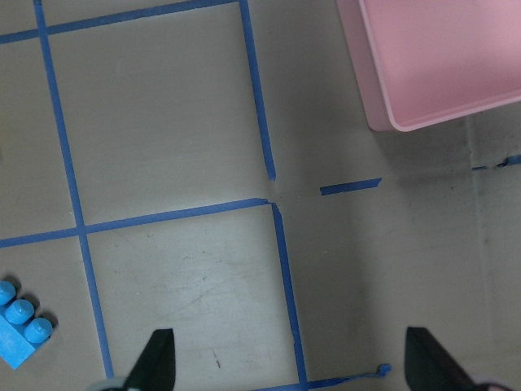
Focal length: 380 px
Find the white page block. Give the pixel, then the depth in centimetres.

not in view

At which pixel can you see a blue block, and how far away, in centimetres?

(20, 327), 46 centimeters

